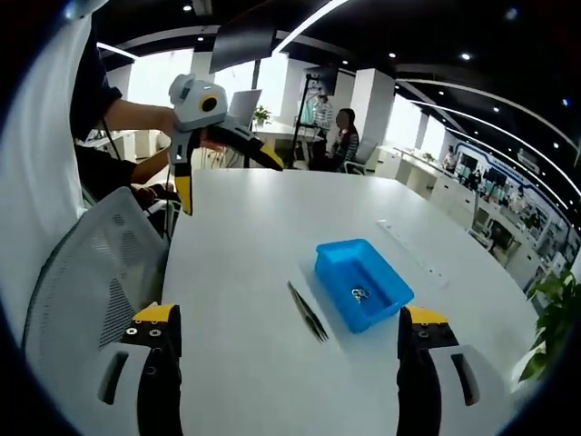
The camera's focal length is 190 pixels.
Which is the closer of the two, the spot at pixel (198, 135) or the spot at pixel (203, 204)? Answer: the spot at pixel (198, 135)
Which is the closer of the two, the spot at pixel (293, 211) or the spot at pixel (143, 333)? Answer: the spot at pixel (143, 333)
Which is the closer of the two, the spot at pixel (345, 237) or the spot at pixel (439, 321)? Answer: the spot at pixel (439, 321)
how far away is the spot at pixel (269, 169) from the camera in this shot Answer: 827 millimeters
